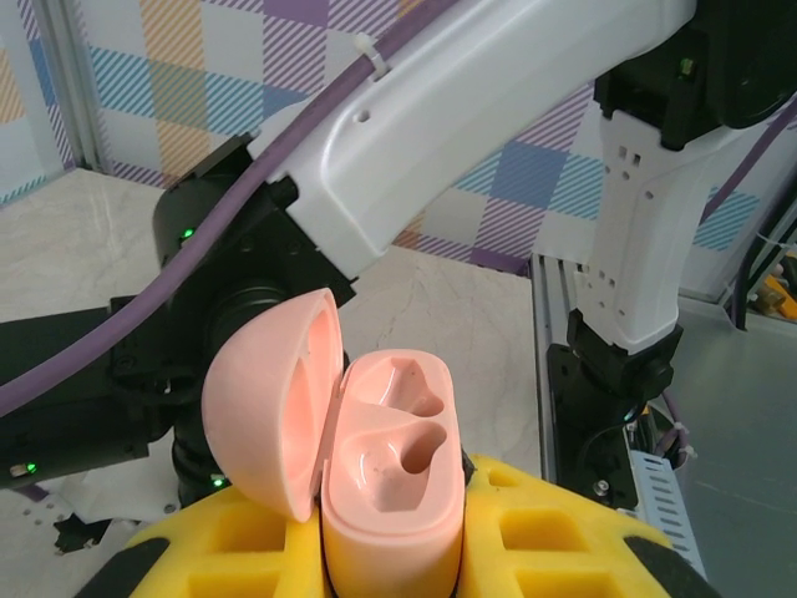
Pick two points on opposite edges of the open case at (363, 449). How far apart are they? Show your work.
Physical size ≈ 4.3 cm
Endpoints: (244, 326), (460, 549)
Apparent size = √((460 − 244)² + (549 − 326)²) = 310 px
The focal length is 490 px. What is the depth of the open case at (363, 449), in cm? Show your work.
Distance = focal length × physical size / apparent size = 490 × 4.3 / 310 = 6.8 cm
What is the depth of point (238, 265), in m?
0.175
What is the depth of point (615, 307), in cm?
37.1
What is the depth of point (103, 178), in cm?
73.3
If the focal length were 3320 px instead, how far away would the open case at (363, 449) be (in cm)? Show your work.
Distance = focal length × physical size / apparent size = 3320 × 4.3 / 310 = 46.1 cm
